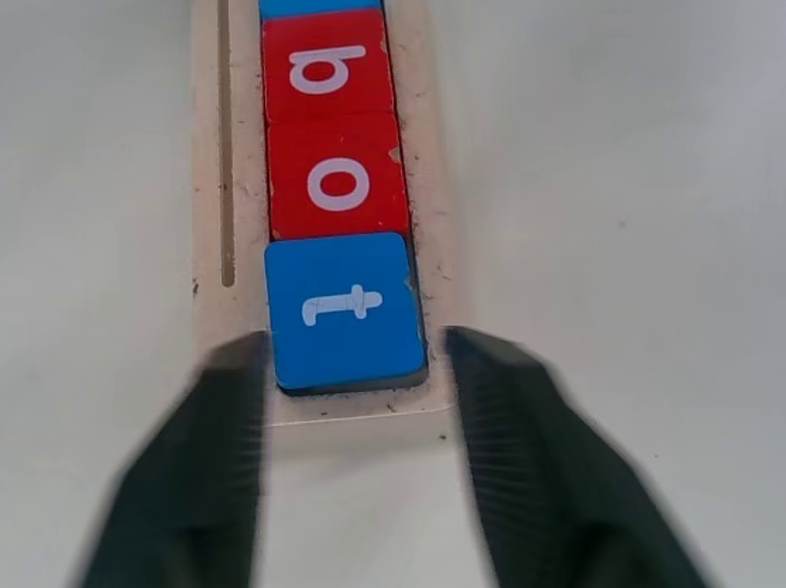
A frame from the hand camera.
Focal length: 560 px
Does the red block located at [326, 62] fit in 3 inches of space side to side? (Y/N)
=> Y.
teleop here, will the blue block located at [342, 291] fit between the pads at 2 inches open? (Y/N)
=> Y.
How much distance separates the camera from the blue block located at [342, 291] (inches)? Reply in plain English.
=> Around 4.6 inches.
